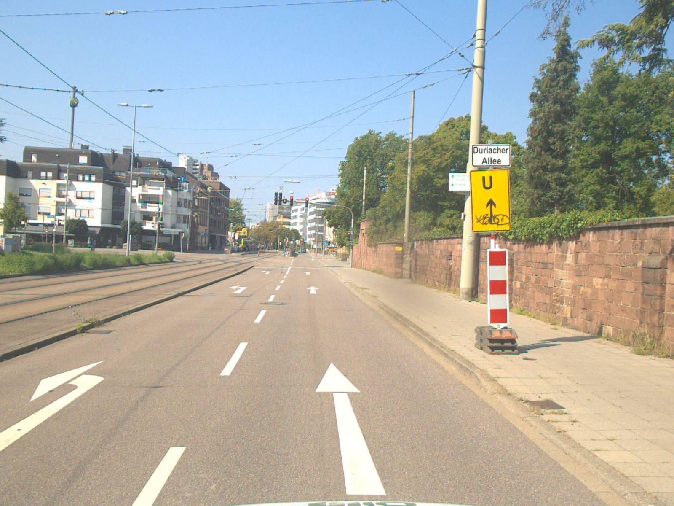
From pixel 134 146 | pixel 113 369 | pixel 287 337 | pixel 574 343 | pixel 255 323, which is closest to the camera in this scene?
pixel 113 369

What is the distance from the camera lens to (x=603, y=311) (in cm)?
1213

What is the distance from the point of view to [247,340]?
37.2 ft

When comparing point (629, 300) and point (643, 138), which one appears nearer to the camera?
point (629, 300)

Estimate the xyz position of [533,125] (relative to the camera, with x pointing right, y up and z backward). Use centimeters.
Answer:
(920, 569, -3195)

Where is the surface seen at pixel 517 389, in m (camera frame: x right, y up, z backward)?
(1.92, -1.38, -7.27)

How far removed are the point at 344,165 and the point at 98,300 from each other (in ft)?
196

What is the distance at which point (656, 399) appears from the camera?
697cm

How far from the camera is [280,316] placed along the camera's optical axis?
1557 centimetres

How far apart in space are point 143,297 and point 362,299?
22.3 feet

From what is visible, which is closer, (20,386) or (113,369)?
(20,386)

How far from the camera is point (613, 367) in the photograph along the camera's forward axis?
340 inches

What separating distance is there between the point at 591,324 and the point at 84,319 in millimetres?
9559

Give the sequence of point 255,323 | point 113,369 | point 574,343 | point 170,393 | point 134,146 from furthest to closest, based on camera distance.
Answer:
1. point 134,146
2. point 255,323
3. point 574,343
4. point 113,369
5. point 170,393

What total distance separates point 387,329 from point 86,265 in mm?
25961

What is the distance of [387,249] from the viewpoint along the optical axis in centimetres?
4125

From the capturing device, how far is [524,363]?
891 cm

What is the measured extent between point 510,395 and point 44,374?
5.38 meters

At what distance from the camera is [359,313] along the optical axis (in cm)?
1681

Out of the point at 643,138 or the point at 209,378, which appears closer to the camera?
the point at 209,378

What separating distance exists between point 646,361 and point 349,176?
66.1 metres

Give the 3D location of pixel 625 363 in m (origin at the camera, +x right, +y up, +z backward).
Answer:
(3.81, -1.39, -9.06)

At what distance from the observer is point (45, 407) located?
6367 millimetres
